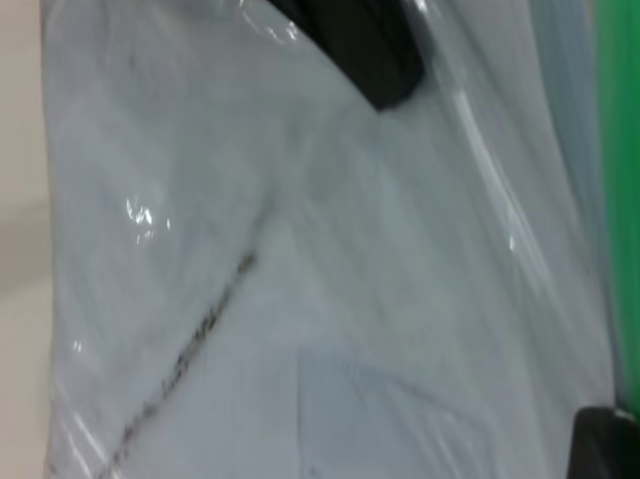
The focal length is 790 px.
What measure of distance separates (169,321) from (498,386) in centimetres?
14.1

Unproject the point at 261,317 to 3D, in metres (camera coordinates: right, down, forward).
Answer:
(-0.024, 0.033, 0.332)

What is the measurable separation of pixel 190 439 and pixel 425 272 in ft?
0.375

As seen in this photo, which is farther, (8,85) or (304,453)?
(8,85)

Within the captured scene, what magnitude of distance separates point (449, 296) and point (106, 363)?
146 millimetres

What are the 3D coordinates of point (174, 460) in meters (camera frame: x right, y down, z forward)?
(-0.055, 0.084, 0.303)

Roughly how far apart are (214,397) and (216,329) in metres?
0.031

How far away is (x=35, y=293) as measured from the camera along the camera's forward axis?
367 mm

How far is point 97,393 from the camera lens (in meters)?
0.329

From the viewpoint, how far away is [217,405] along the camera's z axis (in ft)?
1.024

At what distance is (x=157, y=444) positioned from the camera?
1.012ft

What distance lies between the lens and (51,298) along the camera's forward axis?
36.6 centimetres

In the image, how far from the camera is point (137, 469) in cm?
30.4

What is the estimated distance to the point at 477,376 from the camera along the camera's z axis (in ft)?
0.965

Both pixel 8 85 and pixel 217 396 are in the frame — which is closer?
pixel 217 396

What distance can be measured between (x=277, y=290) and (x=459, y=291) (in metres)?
0.077

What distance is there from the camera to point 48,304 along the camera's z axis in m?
0.363

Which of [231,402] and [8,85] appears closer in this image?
[231,402]

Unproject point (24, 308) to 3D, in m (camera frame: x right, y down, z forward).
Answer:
(-0.134, 0.031, 0.363)

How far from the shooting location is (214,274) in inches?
13.71

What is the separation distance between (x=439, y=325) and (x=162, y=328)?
0.386 ft
